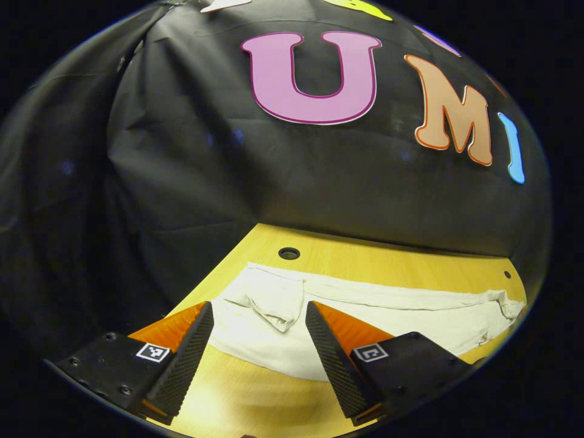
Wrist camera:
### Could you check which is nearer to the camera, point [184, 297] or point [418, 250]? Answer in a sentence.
Looking at point [184, 297] and point [418, 250], what sits nearer the lens is point [418, 250].

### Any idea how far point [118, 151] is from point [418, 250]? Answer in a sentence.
Point [418, 250] lies at a distance from point [118, 151] of about 96.1cm.

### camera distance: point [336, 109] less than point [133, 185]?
Yes

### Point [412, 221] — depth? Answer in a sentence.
The camera depth at point [412, 221] is 46.0cm.

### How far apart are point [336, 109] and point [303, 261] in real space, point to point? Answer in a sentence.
The segment joining point [336, 109] and point [303, 261] has a length of 40.1cm.

